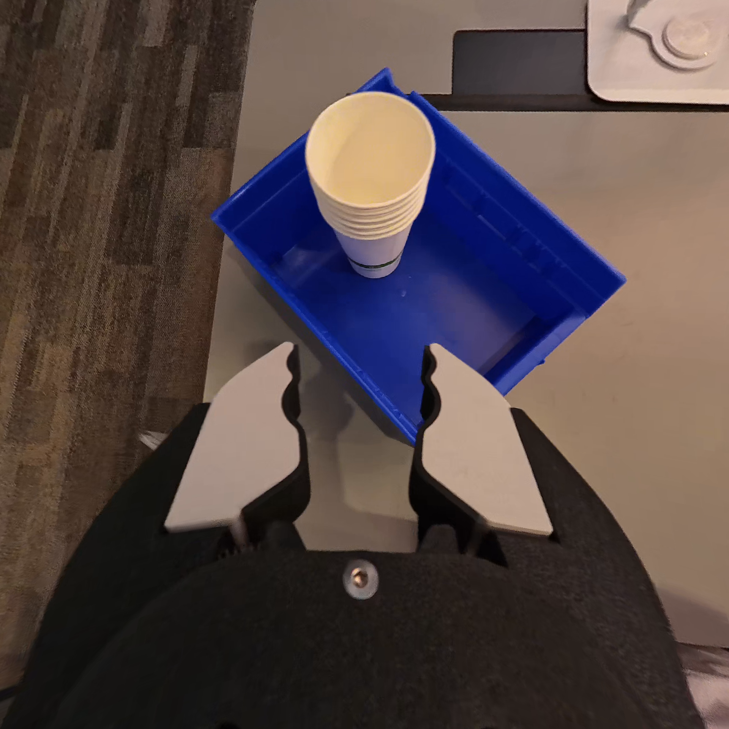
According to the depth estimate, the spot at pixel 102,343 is 113.7 centimeters from the camera.
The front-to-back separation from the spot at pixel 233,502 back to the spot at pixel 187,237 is 111.2 centimeters.
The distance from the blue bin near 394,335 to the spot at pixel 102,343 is 128.3 centimeters.
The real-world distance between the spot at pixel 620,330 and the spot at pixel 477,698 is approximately 40.7 centimeters.
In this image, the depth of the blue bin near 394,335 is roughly 34.6 centimeters.
